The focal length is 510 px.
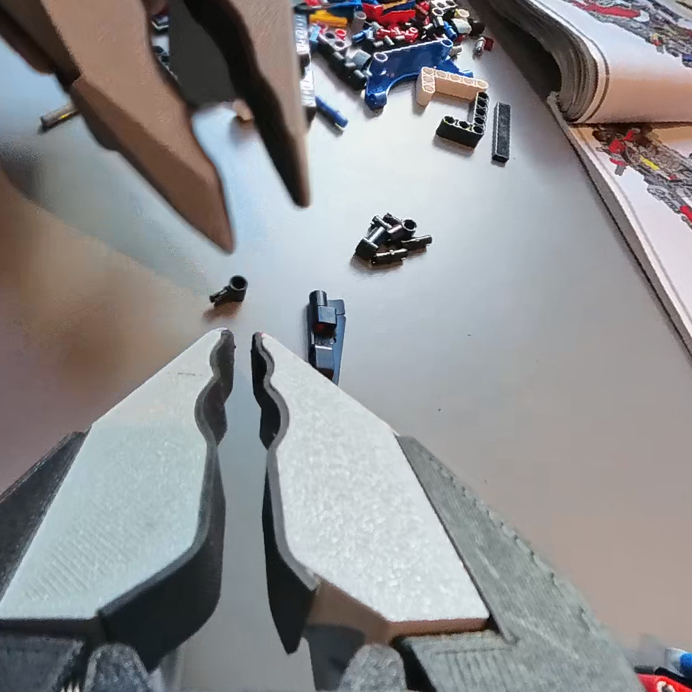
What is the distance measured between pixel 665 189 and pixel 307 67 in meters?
0.202

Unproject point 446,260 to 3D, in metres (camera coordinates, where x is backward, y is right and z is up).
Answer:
(-0.251, 0.041, 0.038)

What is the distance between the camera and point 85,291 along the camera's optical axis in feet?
0.597

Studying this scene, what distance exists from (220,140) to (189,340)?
0.116 metres

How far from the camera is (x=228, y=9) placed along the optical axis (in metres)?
0.148

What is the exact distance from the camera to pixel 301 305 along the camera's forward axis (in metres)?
0.211

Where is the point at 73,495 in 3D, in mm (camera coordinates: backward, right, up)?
(-72, -44, -24)

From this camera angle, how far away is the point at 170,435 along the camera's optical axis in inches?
3.51

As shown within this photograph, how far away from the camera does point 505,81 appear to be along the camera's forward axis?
0.347 metres

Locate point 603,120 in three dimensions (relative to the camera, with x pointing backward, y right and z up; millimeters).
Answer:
(-333, 136, 124)

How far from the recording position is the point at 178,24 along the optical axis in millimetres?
175

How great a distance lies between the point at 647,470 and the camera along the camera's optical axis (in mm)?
223

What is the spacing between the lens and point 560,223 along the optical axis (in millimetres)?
289

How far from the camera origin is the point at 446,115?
29.5 cm
